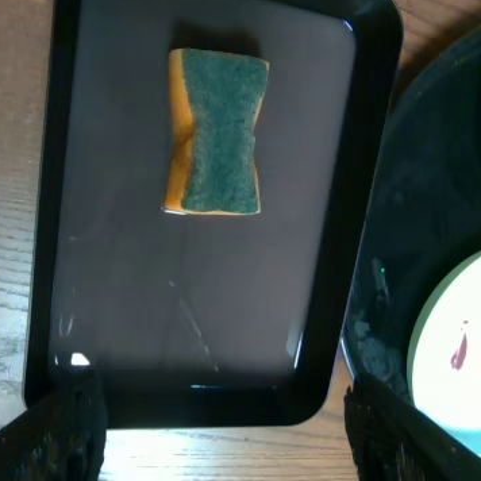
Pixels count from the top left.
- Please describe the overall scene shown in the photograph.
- A dark rectangular tray rests on a wooden surface, with a two-tone green and orange sponge lying inside it. To the right, a dark, rounded item and a pale, round item with a reddish mark are partly in view. Dark gripper fingers appear at the lower corners.
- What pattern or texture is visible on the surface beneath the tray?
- Wood grain
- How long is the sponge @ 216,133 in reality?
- Roughly 90 millimeters
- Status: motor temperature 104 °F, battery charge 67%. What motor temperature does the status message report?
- The reported motor temperature is 104 °F.
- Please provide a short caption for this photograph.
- Sponge resting in a dark tray
